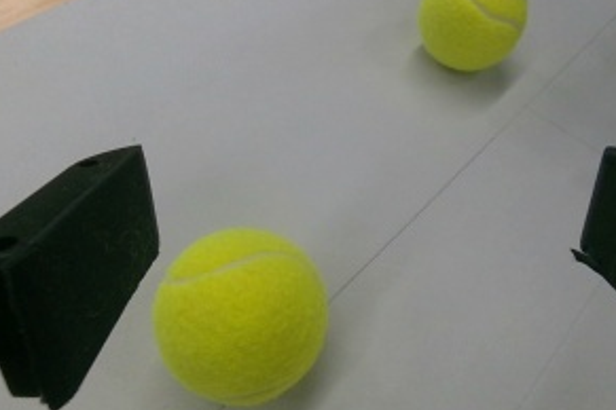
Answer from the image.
- Would the yellow tennis ball at pixel x=240, y=303 make it through a 0.03 m-wide passage? Return a boolean.
- false
